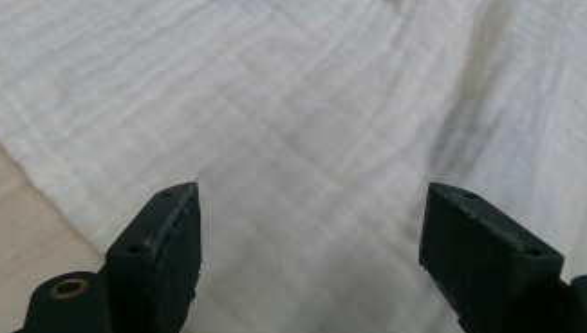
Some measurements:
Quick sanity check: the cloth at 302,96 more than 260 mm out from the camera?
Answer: no
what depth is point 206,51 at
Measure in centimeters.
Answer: 17 cm
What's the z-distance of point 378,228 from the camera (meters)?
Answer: 0.13 m
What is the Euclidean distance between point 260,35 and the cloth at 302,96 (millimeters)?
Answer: 38 mm
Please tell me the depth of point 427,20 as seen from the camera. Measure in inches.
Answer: 7 in
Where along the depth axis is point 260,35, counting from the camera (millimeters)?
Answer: 172 mm
